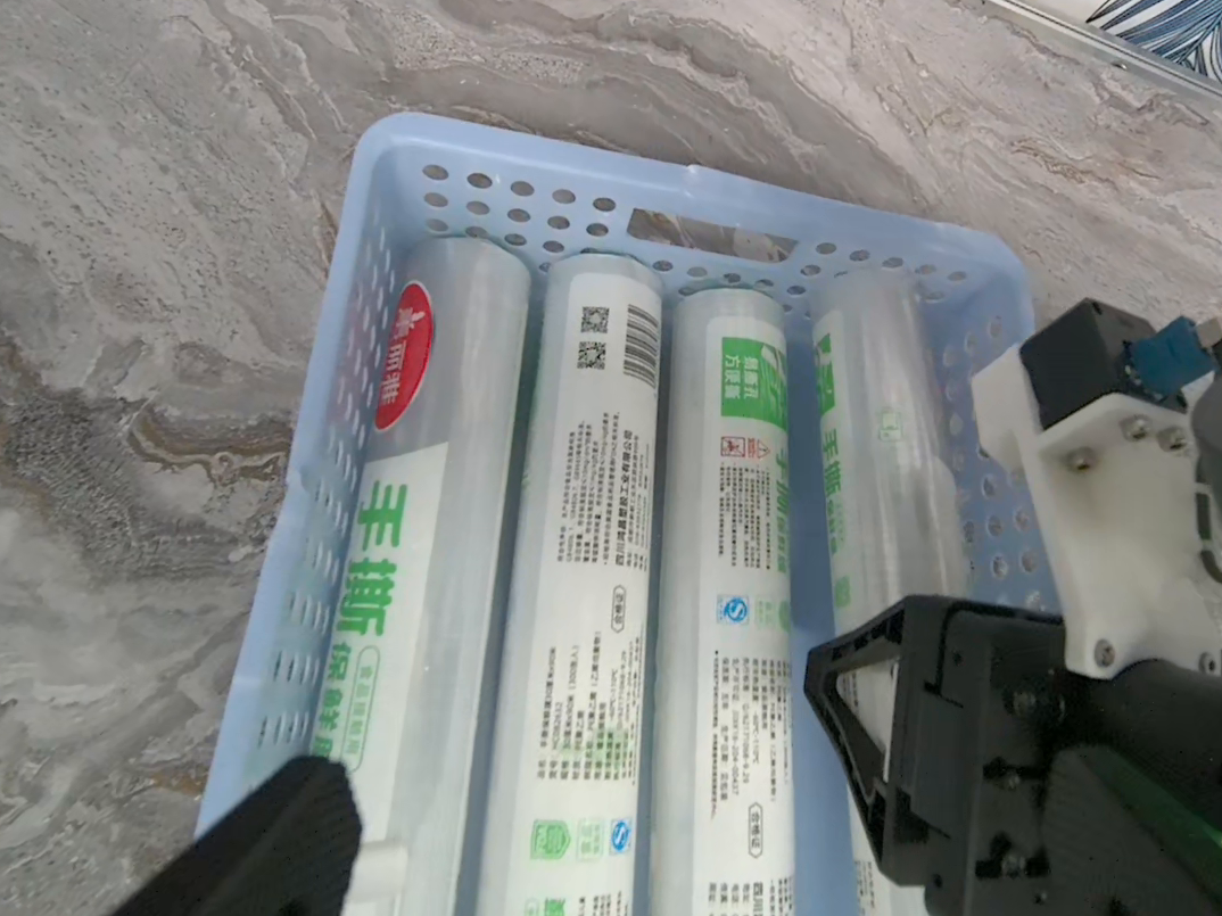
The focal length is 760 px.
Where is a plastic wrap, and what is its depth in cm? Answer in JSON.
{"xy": [574, 628], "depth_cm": 24.0}
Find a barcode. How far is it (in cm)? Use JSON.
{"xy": [641, 344], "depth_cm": 28.5}
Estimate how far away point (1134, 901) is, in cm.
8.1
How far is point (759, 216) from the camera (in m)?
0.28
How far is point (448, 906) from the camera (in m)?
0.21
